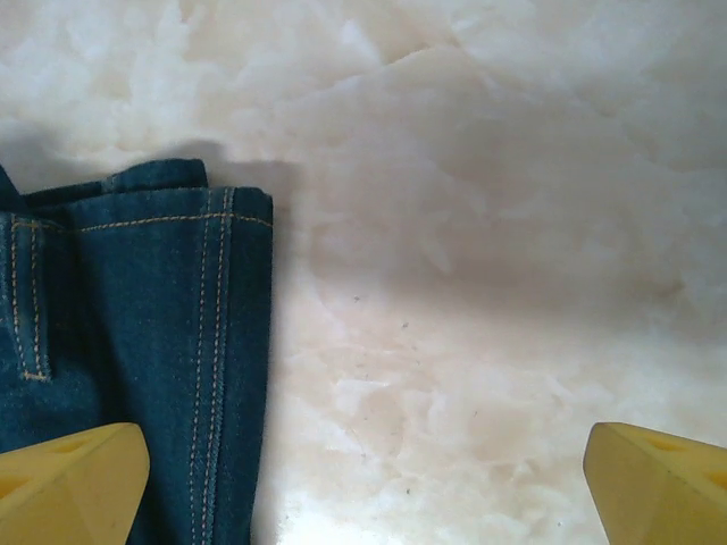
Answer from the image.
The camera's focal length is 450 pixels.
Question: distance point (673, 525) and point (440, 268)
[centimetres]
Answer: I'd say 11.5 centimetres.

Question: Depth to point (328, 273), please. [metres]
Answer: Approximately 0.181 metres.

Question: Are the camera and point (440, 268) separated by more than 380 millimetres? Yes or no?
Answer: no

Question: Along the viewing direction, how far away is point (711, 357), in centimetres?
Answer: Looks like 16.0 centimetres.

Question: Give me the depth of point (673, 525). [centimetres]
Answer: Roughly 7.0 centimetres.

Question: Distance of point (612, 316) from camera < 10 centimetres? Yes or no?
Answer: no

